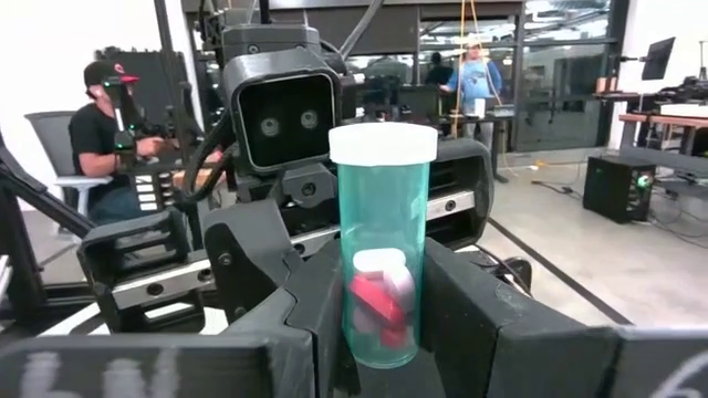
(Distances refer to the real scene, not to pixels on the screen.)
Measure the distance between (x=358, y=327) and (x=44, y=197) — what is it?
63.5cm

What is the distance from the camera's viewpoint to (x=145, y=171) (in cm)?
172.6

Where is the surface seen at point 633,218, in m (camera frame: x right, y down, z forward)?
(2.403, 0.179, 3.028)

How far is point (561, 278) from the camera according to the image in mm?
2274

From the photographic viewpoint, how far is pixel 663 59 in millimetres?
2946

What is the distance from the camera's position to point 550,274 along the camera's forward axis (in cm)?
232.9

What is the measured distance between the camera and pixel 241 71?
0.498 feet

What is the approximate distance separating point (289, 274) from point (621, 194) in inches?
146.87

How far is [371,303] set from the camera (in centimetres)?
9.0

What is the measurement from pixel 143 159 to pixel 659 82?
3.911 m

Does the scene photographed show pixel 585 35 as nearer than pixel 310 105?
No

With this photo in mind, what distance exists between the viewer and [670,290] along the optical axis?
2.056 metres

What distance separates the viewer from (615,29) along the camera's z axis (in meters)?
4.228

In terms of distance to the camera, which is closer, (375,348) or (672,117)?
(375,348)

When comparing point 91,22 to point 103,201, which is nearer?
point 103,201

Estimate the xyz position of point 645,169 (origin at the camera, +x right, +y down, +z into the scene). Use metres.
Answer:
(2.428, -0.227, 2.932)

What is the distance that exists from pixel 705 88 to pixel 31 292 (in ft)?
12.321

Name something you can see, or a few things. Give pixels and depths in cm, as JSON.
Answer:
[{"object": "teal bottle", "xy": [383, 249], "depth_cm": 8.7}]
